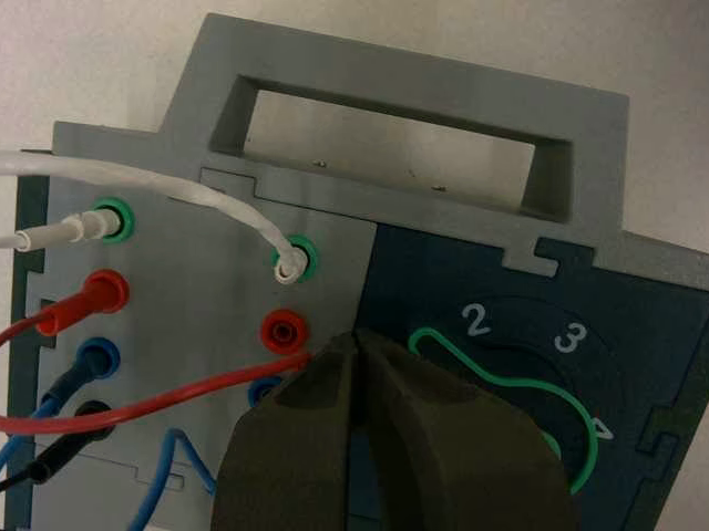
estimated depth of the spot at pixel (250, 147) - 22 centimetres
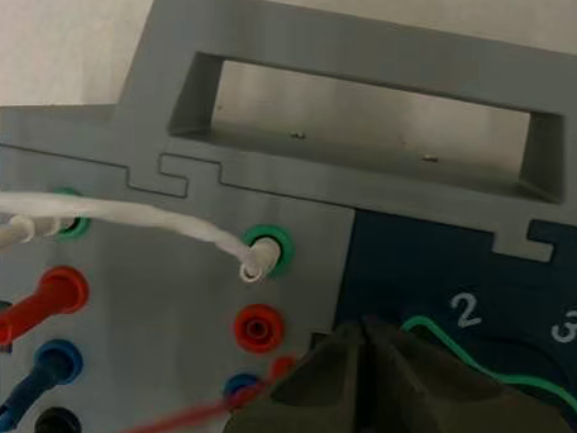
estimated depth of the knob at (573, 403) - 13 centimetres
